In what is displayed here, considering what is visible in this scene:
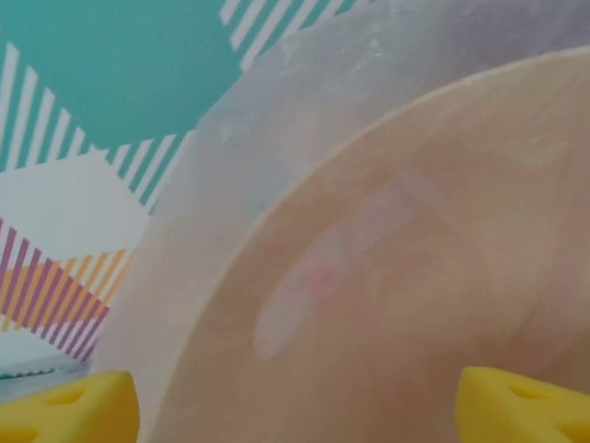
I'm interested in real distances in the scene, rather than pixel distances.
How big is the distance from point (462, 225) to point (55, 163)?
0.672 feet

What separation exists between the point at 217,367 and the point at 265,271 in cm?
3.1

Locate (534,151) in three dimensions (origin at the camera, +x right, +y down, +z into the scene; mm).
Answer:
(87, -25, 180)

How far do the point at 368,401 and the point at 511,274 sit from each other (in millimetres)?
96

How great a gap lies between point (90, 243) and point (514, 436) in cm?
29.8

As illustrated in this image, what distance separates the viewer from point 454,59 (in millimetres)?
159

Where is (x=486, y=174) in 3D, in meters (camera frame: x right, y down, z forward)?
(0.072, -0.018, 0.187)

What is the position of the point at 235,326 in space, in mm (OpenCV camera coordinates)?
(-17, 30, 145)

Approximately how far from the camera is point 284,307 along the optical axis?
0.164 meters

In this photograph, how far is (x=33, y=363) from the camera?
18.90 inches

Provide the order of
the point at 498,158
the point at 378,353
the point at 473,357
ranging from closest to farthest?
the point at 498,158, the point at 378,353, the point at 473,357

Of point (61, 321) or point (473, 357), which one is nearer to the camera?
point (473, 357)

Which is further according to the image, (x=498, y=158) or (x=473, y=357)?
(x=473, y=357)

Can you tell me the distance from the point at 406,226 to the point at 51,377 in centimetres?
42.8

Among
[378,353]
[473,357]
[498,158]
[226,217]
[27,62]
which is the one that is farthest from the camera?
[473,357]

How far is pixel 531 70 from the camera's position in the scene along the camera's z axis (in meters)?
0.155

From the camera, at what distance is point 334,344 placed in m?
0.202

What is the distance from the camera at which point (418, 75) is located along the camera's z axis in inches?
6.24

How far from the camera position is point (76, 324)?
1.368ft

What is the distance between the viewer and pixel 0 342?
440mm

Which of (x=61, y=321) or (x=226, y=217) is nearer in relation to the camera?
(x=226, y=217)

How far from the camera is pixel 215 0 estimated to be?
0.189m

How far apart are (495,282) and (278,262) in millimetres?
138
